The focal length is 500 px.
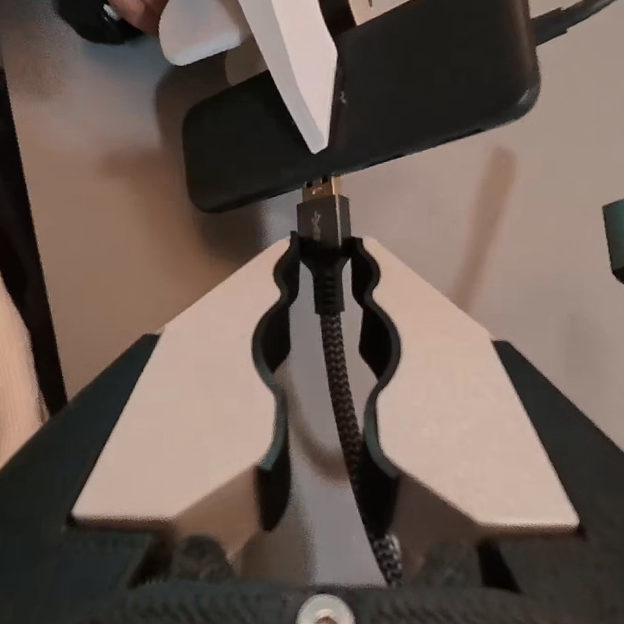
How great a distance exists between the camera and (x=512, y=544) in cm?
6.2

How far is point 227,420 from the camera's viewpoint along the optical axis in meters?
0.08

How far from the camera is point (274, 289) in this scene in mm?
107

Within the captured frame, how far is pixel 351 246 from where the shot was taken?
14.7 cm

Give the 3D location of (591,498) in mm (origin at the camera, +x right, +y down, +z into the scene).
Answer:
(37, 25, 67)

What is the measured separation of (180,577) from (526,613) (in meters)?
0.04

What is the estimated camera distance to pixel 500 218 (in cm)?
20.9

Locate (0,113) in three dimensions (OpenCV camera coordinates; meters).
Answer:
(-0.192, -0.124, 0.311)

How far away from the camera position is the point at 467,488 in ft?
0.22

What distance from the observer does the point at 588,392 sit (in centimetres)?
18.8

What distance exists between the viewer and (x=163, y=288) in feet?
0.63

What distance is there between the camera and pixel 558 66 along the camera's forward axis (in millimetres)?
236

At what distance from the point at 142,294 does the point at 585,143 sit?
8.13 inches

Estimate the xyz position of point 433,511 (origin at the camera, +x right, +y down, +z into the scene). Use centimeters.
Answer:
(1.7, 2.7, 6.8)
